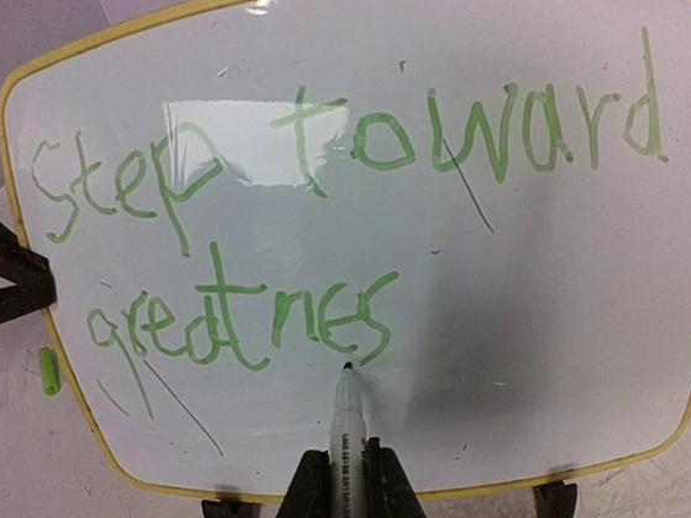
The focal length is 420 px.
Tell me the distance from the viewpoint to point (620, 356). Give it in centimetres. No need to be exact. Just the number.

14

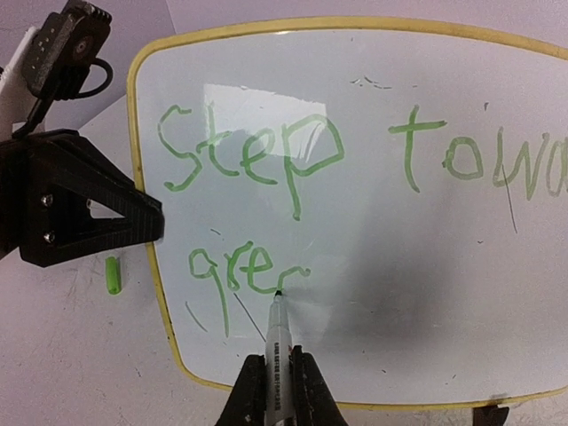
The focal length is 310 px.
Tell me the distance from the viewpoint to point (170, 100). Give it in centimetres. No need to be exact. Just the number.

13

